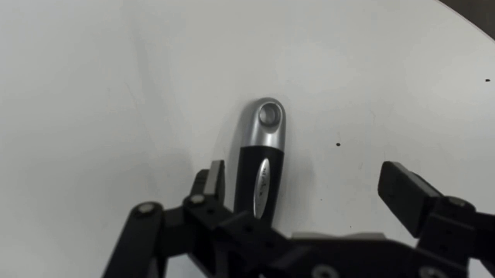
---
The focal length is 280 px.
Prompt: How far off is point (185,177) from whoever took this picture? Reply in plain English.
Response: 7.7 inches, roughly.

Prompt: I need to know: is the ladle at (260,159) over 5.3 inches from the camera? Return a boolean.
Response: true

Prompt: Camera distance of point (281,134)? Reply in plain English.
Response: Point (281,134) sits about 7.3 inches away.

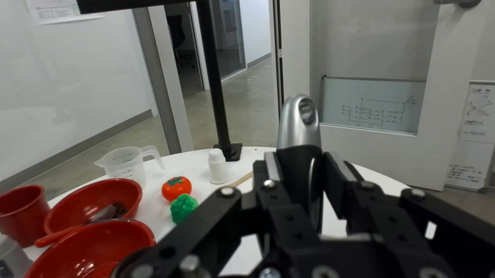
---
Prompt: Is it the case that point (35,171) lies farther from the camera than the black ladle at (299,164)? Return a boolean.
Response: true

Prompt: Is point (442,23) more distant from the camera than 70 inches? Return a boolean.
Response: false

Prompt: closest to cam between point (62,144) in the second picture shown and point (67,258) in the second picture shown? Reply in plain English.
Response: Going with point (67,258) in the second picture shown.

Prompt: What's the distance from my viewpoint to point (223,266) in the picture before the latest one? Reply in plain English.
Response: Looks like 3.8 inches.

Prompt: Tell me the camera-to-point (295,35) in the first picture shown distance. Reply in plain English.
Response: 7.9 inches from the camera.

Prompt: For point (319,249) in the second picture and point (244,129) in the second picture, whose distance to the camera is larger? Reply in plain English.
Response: The farther one is point (244,129) in the second picture.

